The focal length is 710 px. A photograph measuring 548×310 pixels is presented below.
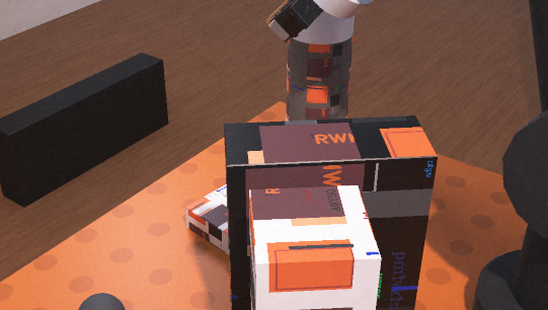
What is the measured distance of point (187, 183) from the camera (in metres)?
0.823

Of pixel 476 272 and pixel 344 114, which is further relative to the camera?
pixel 344 114

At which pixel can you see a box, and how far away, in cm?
[311,297], 40.3 cm

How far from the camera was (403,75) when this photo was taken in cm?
289.6

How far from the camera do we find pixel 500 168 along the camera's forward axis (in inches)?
90.91

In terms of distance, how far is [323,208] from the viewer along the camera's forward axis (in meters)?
0.429

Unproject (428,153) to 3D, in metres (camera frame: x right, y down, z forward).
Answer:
(0.107, -0.001, 0.493)

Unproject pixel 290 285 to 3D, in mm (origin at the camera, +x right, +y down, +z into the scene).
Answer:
(9, 73, 396)

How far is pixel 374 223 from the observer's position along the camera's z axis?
0.516 m

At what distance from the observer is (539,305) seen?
58.7 centimetres

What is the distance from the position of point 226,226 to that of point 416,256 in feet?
0.762

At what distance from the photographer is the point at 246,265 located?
0.527 meters

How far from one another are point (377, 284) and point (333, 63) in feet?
1.455

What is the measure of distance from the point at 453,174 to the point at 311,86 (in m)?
0.198

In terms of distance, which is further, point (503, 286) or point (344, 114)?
point (344, 114)

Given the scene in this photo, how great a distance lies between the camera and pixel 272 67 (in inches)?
116.60

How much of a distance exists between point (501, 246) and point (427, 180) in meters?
0.272
